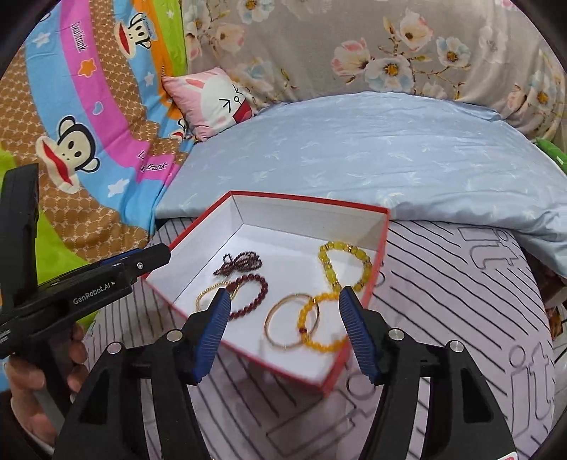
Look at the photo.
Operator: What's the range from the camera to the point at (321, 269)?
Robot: 0.253 m
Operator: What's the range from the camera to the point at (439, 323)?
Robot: 0.164 m
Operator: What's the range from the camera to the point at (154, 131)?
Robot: 0.569 m
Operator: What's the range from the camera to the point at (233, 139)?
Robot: 0.653 m
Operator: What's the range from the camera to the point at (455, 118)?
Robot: 0.538 m
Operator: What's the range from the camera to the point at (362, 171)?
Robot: 0.339 m
